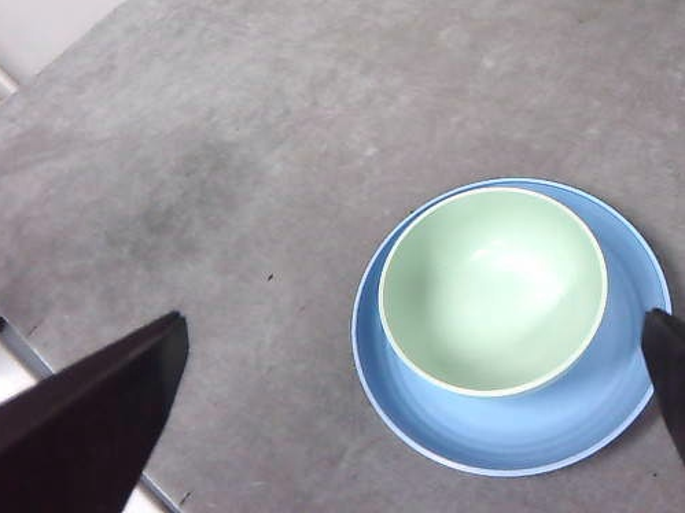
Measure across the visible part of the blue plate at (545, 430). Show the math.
Actual size: about 19.8 cm
Edges: (475, 472), (540, 181)
Size in the image = sqrt((540 - 475)^2 + (472 - 181)^2) = 298 px
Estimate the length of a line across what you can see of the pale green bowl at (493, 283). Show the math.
Actual size: about 13.6 cm
Edges: (379, 292), (606, 292)
Size in the image = 606 - 379 = 227 px
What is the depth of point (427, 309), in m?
0.414
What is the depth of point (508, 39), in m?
0.576
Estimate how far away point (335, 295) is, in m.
0.458
